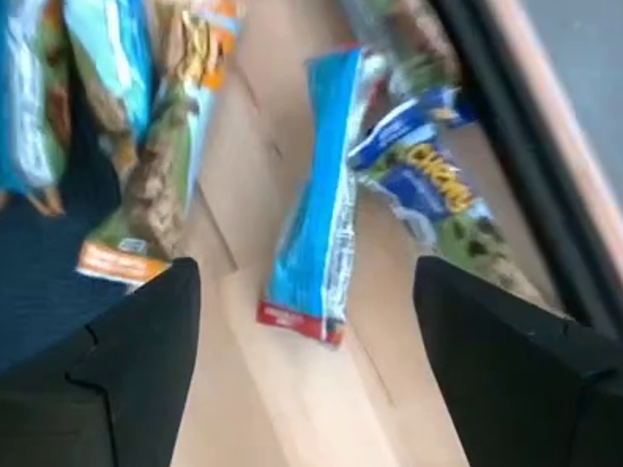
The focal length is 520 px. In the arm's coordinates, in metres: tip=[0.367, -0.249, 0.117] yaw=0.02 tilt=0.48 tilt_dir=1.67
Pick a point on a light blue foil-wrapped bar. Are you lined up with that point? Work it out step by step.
Light blue foil-wrapped bar: pixel (311, 193)
Spot straight below the gripper: (306, 272)
Offset right in the image ≈ 0.002 m
Offset up in the image ≈ 0.031 m
Image right, in the arm's axes = (cos(yaw), sin(yaw)) = (cos(0.02), sin(0.02)) = (1.000, 0.020)
Image up, in the arm's axes = (-sin(yaw), cos(yaw)) = (-0.020, 1.000)
Move = offset right * image right + offset up * image up = 0.002 * (1.000, 0.020) + 0.031 * (-0.020, 1.000) = (0.001, 0.031) m
Goal = tip + move = (0.367, -0.249) + (0.001, 0.031) = (0.368, -0.218) m
Length of the move = sqrt(0.001^2 + 0.031^2) = 0.031 m
Lined up (within 0.02 m)? 0.031 >= 0.02, so no
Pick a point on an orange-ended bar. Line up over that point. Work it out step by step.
Orange-ended bar: pixel (155, 153)
Spot straight below the gripper: (306, 272)
Offset right in the image ≈ -0.061 m
Offset up in the image ≈ 0.047 m
Image right, in the arm's axes = (cos(yaw), sin(yaw)) = (cos(0.02), sin(0.02)) = (1.000, 0.020)
Image up, in the arm's axes = (-sin(yaw), cos(yaw)) = (-0.020, 1.000)
Move = offset right * image right + offset up * image up = -0.061 * (1.000, 0.020) + 0.047 * (-0.020, 1.000) = (-0.062, 0.046) m
Goal = tip + move = (0.367, -0.249) + (-0.062, 0.046) = (0.305, -0.203) m
Length of the move = sqrt((-0.062)^2 + 0.046^2) = 0.077 m
Lined up before the move (within 0.02 m)? 0.077 >= 0.02, so no
